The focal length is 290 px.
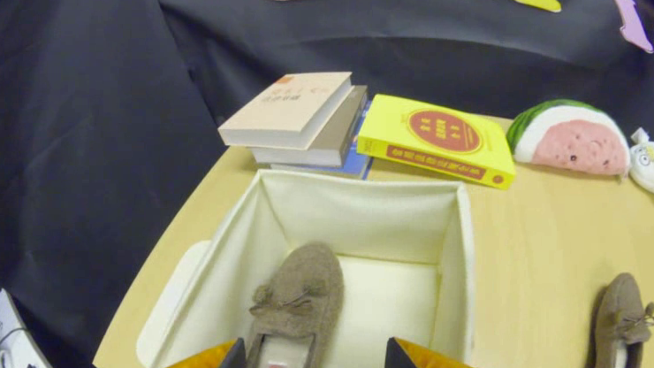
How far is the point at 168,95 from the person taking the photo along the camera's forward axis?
29.26 inches

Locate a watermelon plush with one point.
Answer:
(567, 135)

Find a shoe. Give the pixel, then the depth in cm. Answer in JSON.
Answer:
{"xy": [294, 327], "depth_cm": 22.2}

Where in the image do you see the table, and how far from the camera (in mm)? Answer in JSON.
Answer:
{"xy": [545, 241], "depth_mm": 312}

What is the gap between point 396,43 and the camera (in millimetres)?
632

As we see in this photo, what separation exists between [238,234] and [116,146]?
0.690 metres

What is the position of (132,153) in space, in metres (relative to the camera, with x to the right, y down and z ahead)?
(-0.566, -0.124, 0.690)

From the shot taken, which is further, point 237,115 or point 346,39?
point 346,39

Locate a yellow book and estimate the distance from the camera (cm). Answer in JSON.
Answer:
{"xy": [439, 139], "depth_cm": 43.0}

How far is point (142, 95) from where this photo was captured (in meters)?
0.673

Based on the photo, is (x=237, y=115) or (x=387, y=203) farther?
(x=237, y=115)

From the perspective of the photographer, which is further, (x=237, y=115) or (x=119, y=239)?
(x=119, y=239)

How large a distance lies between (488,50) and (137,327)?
0.959 metres

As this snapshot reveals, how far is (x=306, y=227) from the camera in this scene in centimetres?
29.5

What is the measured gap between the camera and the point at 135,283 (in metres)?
0.352

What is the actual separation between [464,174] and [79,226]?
937 mm

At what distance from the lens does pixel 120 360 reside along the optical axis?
23.8cm

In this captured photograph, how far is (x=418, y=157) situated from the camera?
42.2 centimetres

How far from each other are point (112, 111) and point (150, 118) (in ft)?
0.436

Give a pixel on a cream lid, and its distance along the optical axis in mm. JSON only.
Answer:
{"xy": [170, 295], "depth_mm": 327}

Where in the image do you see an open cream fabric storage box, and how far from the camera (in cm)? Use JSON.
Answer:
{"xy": [461, 250], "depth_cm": 17.6}

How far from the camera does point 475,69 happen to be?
0.608 meters

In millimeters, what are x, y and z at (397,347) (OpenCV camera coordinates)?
(38, 97, 123)
